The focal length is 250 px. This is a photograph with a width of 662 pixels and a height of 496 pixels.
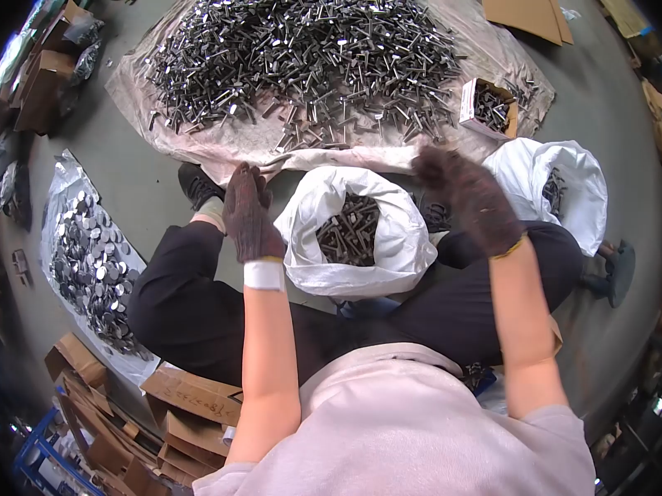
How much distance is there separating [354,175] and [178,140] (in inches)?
20.93

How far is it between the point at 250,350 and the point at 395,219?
0.945 feet

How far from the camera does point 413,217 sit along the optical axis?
0.37 meters

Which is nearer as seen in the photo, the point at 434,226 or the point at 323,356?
the point at 323,356

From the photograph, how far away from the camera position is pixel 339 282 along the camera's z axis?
0.41 metres

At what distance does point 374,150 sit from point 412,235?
0.29m

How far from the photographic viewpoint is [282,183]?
2.033 feet

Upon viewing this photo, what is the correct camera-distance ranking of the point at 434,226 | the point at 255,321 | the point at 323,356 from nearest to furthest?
the point at 255,321 → the point at 323,356 → the point at 434,226

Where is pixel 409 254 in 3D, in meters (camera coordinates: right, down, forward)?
(0.127, 0.010, 0.400)

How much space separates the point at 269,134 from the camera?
0.58 metres

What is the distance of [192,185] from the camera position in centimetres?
55.0

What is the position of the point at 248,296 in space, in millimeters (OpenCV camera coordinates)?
(-101, 60, 298)

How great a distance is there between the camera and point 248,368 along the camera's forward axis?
287mm

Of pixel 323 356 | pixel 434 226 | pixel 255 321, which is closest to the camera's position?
pixel 255 321

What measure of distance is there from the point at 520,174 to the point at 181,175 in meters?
0.81

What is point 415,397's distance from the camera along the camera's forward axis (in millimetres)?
238

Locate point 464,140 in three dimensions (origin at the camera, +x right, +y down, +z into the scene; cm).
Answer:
(36.4, -29.8, 58.2)

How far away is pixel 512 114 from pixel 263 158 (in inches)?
27.40

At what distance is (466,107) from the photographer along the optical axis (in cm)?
52.2

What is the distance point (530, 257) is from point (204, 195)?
600mm

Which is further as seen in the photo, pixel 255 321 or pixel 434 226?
pixel 434 226

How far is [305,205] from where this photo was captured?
42.4 centimetres
